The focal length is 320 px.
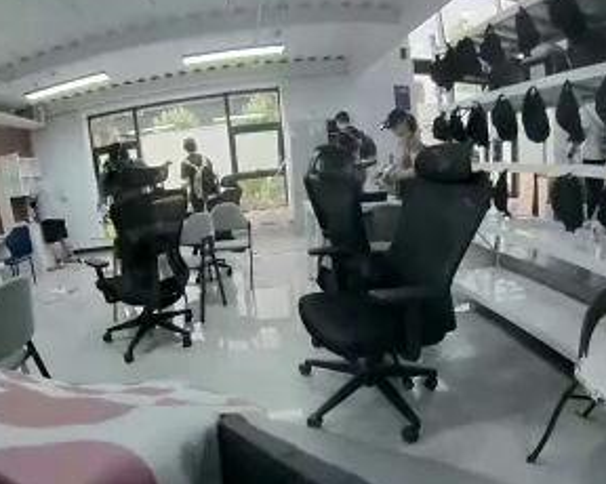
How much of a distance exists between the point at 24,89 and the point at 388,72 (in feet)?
18.239

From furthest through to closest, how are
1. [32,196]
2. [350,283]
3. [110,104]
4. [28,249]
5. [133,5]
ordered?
[110,104]
[32,196]
[28,249]
[133,5]
[350,283]

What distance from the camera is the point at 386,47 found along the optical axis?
13.293 feet

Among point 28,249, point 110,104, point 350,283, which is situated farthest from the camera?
point 110,104

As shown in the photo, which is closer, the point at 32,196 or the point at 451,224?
the point at 451,224

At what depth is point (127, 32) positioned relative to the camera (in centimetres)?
282.1

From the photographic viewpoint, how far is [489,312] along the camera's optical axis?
2.256 meters

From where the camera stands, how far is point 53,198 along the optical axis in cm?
390.8

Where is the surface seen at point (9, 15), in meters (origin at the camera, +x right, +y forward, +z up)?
(-2.443, 1.743, 2.142)

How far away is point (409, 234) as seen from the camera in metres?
1.490

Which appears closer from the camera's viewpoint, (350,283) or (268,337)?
(350,283)

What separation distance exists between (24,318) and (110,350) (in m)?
1.049

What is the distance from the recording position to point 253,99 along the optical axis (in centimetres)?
461.7

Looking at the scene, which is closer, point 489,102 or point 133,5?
point 489,102

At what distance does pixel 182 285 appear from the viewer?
6.060 ft

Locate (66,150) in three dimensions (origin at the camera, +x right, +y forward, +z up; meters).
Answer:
(-3.740, 4.162, 1.581)

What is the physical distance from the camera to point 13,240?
3.022m

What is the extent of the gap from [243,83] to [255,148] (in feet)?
3.350

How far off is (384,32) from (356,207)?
3.565 meters

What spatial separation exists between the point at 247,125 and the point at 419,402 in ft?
14.281

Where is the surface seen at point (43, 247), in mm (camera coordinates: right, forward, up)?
(-3752, 3663, -31)

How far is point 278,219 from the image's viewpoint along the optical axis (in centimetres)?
503.3

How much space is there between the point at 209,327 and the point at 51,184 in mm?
3926
